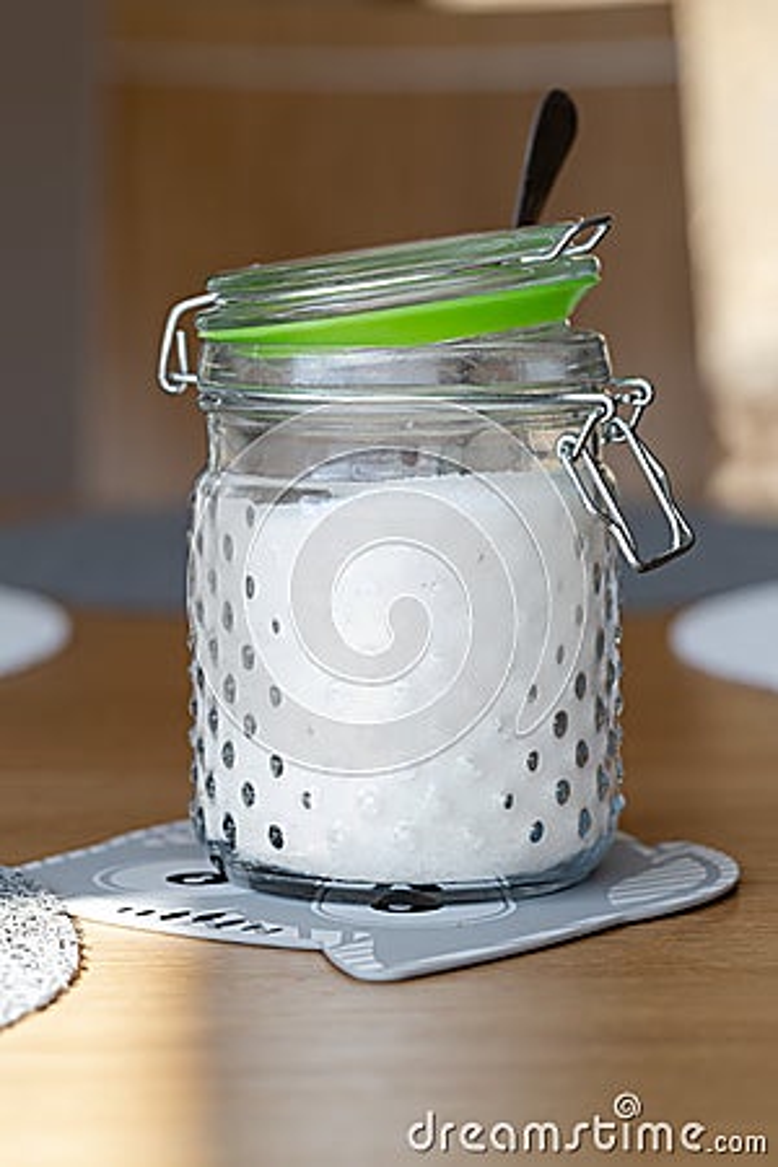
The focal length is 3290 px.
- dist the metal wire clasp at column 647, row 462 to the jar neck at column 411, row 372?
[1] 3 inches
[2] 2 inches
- 1
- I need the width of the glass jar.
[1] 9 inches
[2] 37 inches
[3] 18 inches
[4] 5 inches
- 4
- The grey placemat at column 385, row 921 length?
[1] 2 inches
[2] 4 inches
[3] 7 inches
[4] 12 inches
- 3
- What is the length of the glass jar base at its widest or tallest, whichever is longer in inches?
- 3 inches
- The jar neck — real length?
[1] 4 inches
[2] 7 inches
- 1
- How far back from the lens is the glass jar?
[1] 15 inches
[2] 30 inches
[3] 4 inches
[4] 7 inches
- 2
